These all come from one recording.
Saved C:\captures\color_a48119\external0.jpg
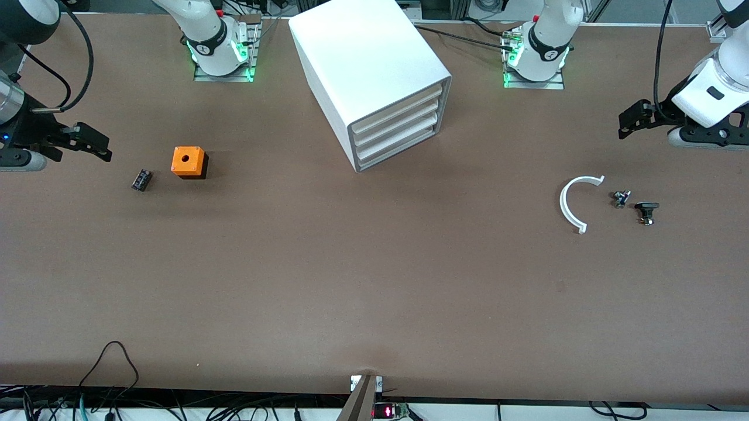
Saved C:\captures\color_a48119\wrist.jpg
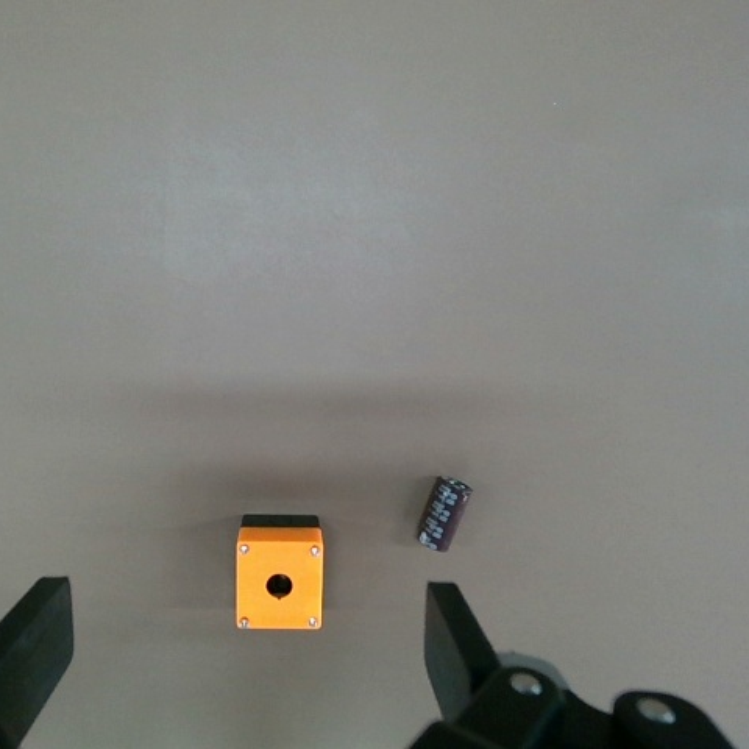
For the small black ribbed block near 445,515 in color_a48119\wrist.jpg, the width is 3.2 cm.
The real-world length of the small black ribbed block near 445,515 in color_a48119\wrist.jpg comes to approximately 6.7 cm.
